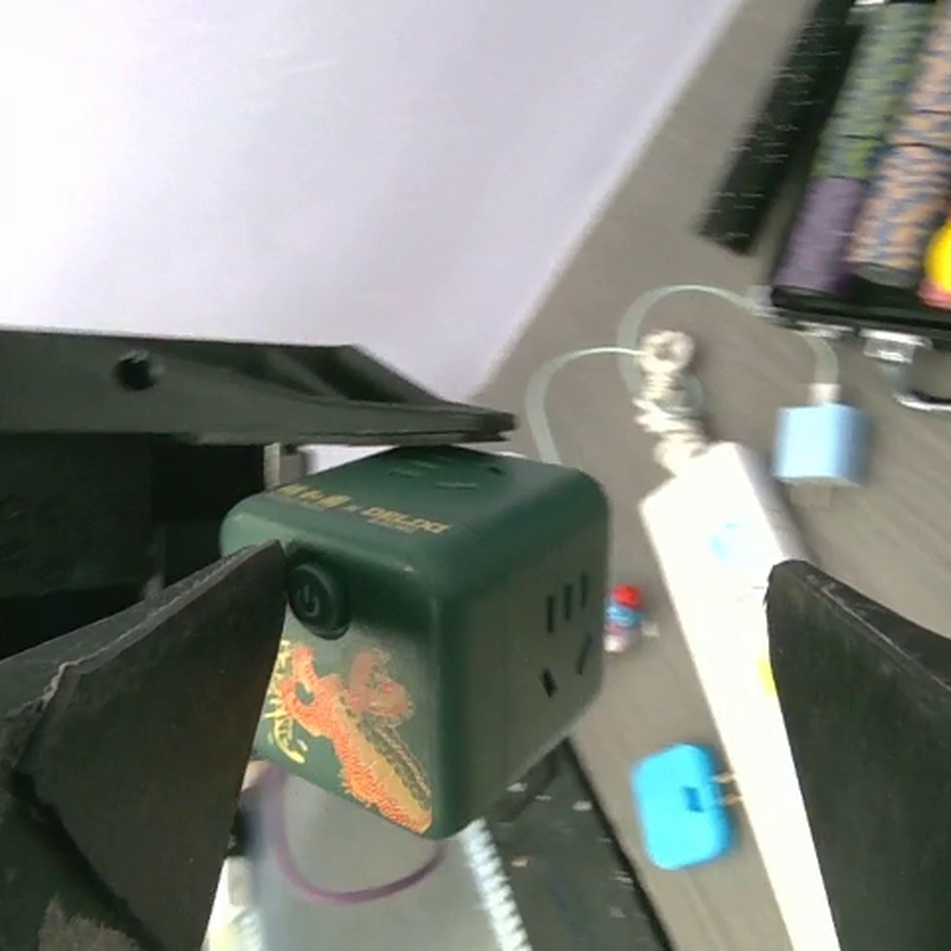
[request] From the camera's point of view, which way should the gripper move to get away from the purple strip, right or left?
[reply] left
[request] To carry something from the dark green cube adapter over to the purple strip, which direction in the camera image does the arm travel, left or right?
[reply] right
[request] If the camera's view of one object were obstructed by the other after lining them up, which would be getting obstructed, the purple strip or the dark green cube adapter?
[reply] the purple strip
